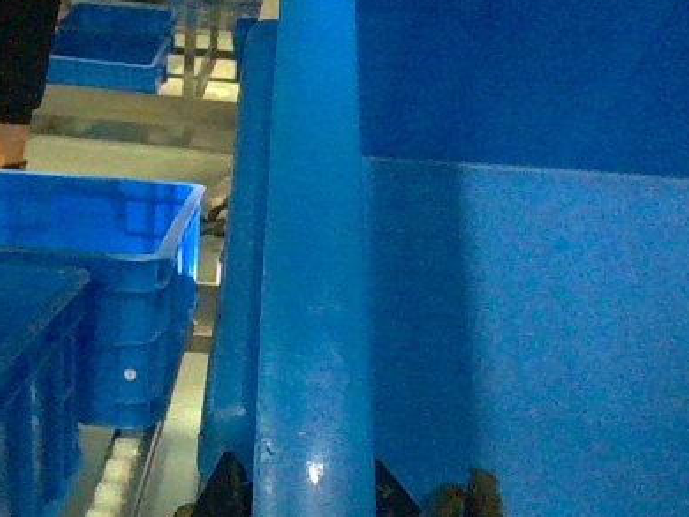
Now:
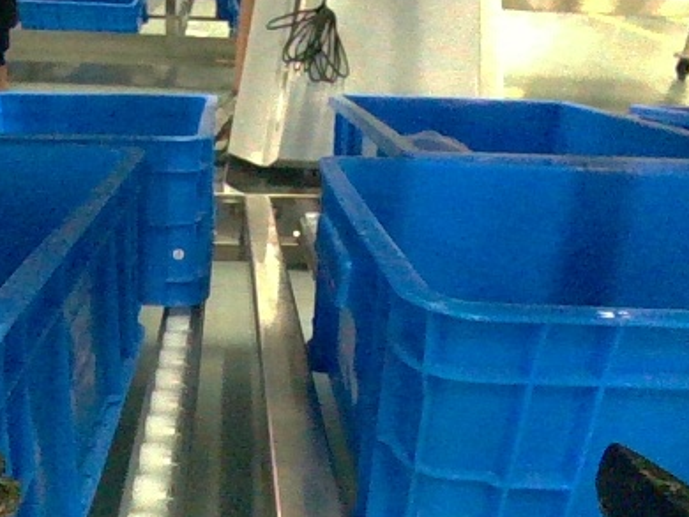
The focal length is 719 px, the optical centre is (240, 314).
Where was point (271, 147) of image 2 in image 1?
hidden
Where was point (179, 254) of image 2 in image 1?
[131, 375]
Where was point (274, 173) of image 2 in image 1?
hidden
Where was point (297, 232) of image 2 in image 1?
hidden
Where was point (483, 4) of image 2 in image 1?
hidden
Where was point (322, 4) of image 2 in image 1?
hidden
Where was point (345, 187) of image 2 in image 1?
hidden
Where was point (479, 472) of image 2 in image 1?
out of view
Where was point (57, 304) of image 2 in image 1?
out of view
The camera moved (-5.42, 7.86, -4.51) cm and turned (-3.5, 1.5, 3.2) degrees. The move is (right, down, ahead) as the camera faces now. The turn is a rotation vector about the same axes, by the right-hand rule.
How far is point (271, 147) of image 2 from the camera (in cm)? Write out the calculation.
Match in image 1: hidden, so can't triangulate
Depth: about 136.8 cm
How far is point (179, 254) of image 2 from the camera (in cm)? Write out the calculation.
Match in image 1: (131, 375)
Lens distortion: small
With the camera's turn undone = (131, 375) rotated by (3.5, -1.5, -3.2) degrees = (114, 338)
Parallax in y = 338 - 254 = 84 px
Pixels from centre = 338 - 314 = 24 px
Depth = (focal length * move down - pixels from centre * move ahead) / parallax = (719 * 7.86 - 24 * (-4.51)) / 84 = (5651.34 - (-108.24)) / 84 = 5759.58 / 84 = 68.6 cm
